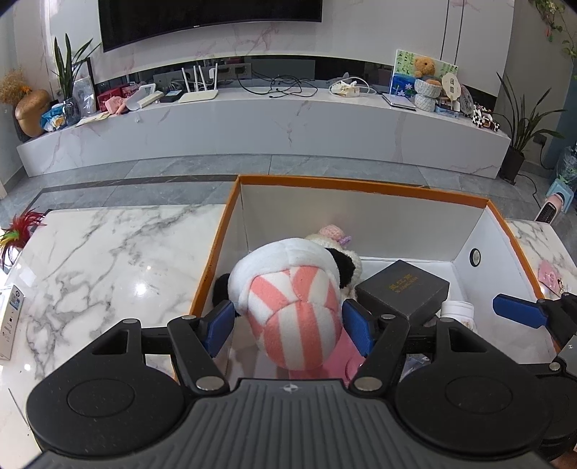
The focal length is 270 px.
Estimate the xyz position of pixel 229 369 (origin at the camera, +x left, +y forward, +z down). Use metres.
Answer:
(0.055, 0.220, 0.113)

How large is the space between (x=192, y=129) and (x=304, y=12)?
0.758 m

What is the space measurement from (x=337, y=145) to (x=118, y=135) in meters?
1.137

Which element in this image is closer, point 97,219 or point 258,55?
point 97,219

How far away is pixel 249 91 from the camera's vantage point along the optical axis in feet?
3.687

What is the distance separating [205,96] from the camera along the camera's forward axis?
3.544 ft

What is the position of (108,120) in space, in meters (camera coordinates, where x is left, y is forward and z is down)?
(0.945, 1.053, -0.637)

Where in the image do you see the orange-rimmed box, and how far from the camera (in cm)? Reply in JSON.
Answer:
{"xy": [361, 182], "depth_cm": 23.9}

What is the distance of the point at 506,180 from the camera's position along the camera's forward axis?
1231mm

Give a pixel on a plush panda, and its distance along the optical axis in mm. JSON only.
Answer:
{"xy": [289, 299], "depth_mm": 125}

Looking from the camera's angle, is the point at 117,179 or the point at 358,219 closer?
the point at 358,219

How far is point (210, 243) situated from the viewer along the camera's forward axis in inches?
13.11

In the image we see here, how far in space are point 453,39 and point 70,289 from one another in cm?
169.2

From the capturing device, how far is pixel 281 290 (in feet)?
0.418

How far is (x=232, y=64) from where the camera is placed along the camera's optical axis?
110.0 centimetres

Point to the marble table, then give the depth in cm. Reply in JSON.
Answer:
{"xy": [108, 260], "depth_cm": 30.7}

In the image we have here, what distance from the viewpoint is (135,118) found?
106.7cm

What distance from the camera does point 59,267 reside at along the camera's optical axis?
29.2 cm

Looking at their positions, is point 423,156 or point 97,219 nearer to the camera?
point 97,219
